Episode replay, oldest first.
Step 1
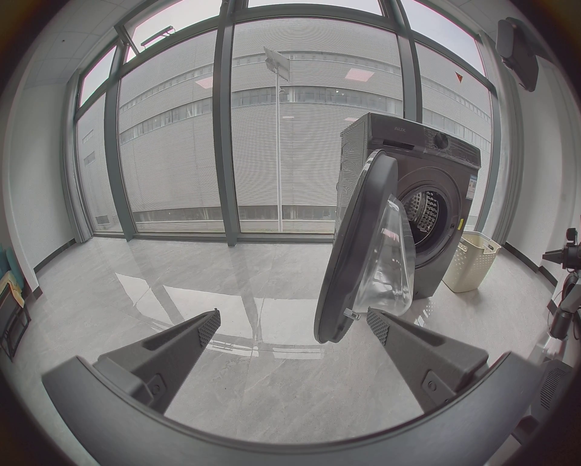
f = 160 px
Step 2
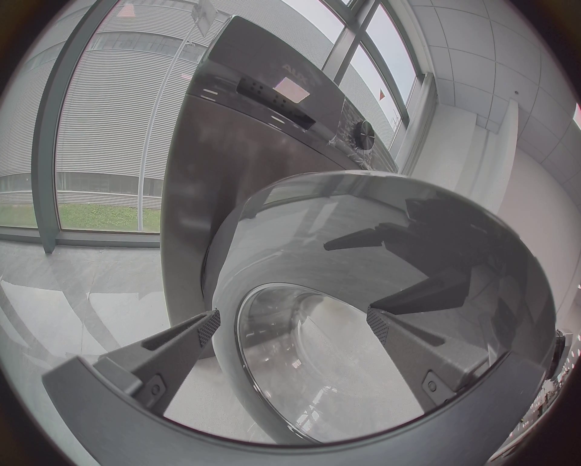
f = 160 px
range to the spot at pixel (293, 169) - 23.8 centimeters.
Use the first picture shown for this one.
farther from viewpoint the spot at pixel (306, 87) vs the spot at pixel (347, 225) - The spot at pixel (306, 87).
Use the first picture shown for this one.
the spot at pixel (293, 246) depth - 132.4 centimeters.
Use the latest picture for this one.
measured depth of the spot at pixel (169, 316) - 25.2 centimeters.
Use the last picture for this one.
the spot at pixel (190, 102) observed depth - 11.9 centimeters.
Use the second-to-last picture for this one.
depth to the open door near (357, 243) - 18.8 centimeters.
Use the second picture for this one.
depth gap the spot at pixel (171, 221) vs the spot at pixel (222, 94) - 4.7 centimeters.
